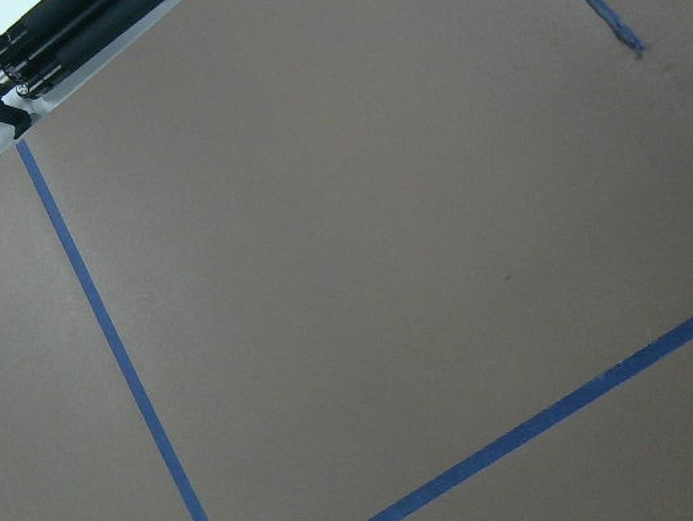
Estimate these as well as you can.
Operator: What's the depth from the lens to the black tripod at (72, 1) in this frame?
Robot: Around 57.3 cm.
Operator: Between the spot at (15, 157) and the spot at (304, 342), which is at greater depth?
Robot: The spot at (15, 157), I'd say.
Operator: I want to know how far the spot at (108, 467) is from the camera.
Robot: It's roughly 44.6 cm from the lens.
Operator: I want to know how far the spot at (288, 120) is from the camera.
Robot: Close to 44.1 cm.
